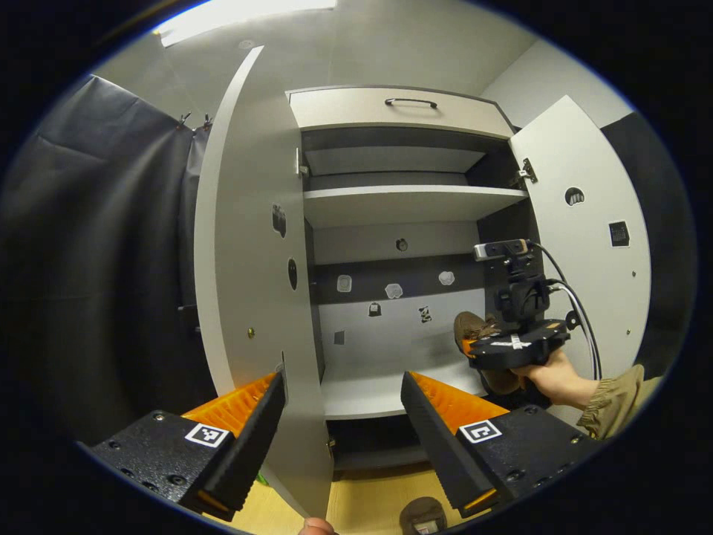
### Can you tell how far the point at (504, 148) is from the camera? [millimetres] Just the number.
444

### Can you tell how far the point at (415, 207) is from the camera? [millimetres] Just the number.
491

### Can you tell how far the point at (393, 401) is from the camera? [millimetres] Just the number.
410

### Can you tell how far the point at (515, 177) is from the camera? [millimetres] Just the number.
437

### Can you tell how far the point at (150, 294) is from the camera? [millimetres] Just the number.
490

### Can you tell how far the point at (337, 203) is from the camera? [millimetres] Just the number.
439

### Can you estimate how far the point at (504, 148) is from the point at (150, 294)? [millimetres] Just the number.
1065

